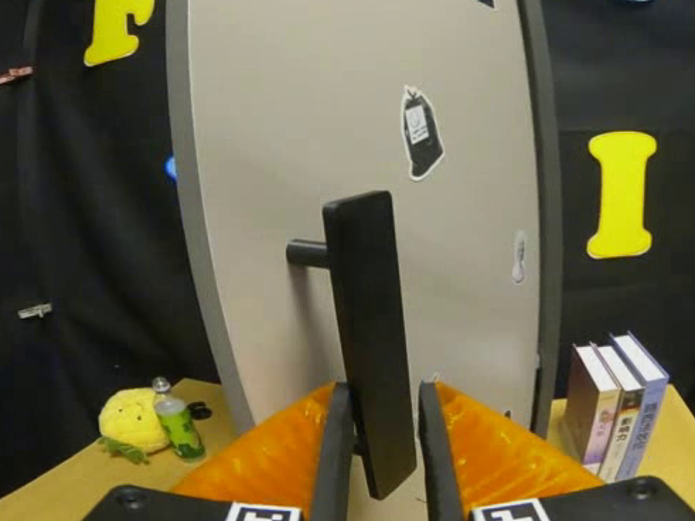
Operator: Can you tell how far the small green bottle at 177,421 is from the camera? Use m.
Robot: 0.425 meters.
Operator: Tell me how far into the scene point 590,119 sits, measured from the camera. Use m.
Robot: 0.495 meters.
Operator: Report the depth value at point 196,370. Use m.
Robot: 0.623 meters.
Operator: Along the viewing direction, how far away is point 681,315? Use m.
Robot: 0.537 meters.
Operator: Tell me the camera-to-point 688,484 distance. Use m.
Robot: 0.282 meters.
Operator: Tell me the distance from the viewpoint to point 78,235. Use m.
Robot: 0.604 meters.
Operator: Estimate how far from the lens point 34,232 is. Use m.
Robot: 0.605 meters.
